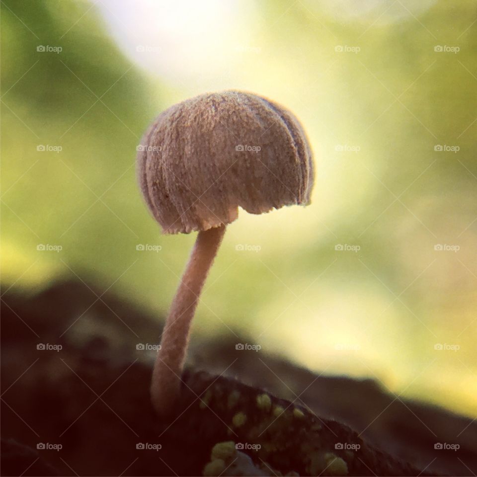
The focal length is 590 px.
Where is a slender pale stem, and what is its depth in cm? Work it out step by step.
Pixel: (182, 322)
Opposite edges: (156, 411), (208, 229)
Apparent size = √((208 - 156)² + (411 - 229)²) = 189 px
Physical size ≈ 1.1 cm
Depth = focal length · physical size / apparent size = 590 · 1.1 / 189 = 3.4 cm
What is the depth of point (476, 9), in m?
0.041
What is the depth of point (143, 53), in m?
0.039
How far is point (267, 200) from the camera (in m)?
0.032
